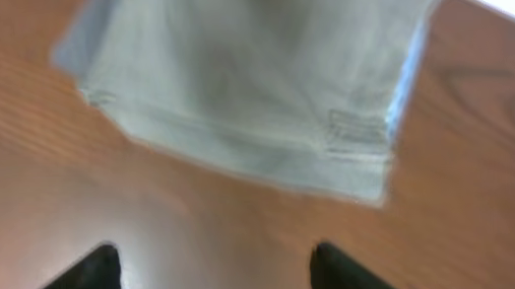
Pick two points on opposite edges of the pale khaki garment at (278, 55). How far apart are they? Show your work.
True span ~ 29.2 cm
Endpoints: (80, 15), (398, 80)
Span in the image = sqrt((398 - 80)**2 + (80 - 15)**2) = 325 px
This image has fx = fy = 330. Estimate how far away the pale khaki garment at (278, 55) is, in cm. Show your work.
Distance = focal length * true span / span in the image = 330 * 29.2 / 325 = 29.6 cm
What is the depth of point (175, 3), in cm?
29.5
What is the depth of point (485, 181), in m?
0.37
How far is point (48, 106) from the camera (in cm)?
32.2
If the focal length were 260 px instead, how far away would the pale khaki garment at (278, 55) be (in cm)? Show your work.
Distance = focal length * true span / span in the image = 260 * 29.2 / 325 = 23.4 cm
